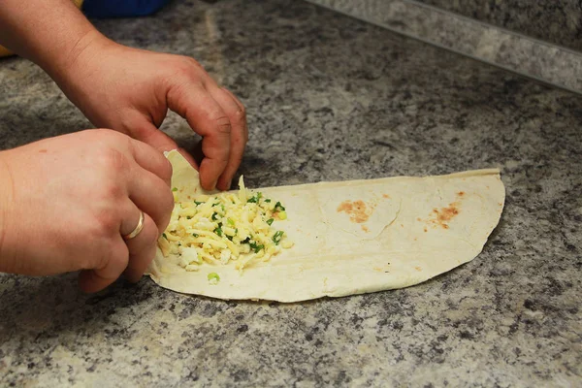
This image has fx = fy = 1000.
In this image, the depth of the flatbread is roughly 32.7 inches.
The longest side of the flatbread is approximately 11.8 inches.
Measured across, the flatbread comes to 3.6 inches.
